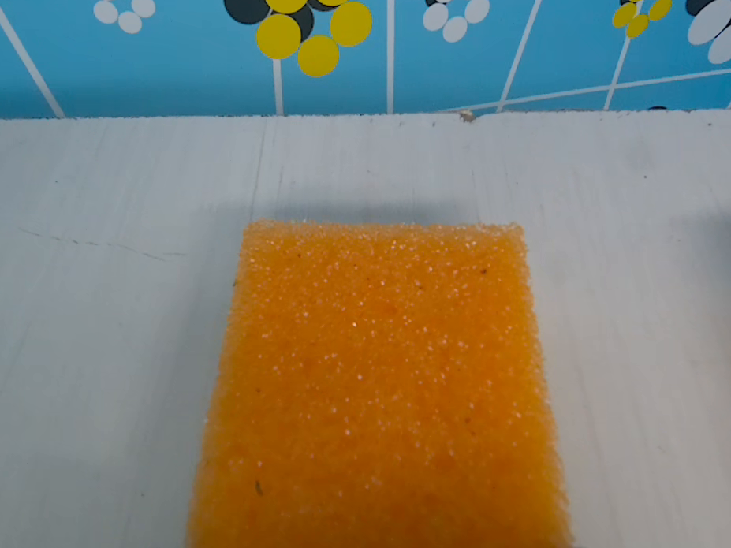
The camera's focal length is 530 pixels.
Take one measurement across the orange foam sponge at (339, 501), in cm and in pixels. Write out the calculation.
Physical size ~ 6.6 cm
Opposite edges: (193, 499), (565, 505)
Size in pixels = sqrt((565 - 193)**2 + (505 - 499)**2) = 372 px
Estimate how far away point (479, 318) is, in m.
0.12
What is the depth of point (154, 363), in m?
0.14
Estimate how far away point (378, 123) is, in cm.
18.6
